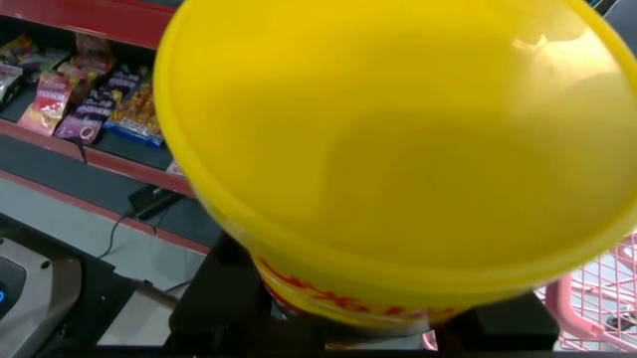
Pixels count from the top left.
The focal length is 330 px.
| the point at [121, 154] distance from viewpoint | 73.7 centimetres |
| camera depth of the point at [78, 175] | 119.7 centimetres |
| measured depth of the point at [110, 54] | 89.1 centimetres |
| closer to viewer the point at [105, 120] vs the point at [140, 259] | the point at [105, 120] |
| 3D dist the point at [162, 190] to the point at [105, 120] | 39.2 centimetres |
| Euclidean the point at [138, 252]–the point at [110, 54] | 66.5 centimetres |
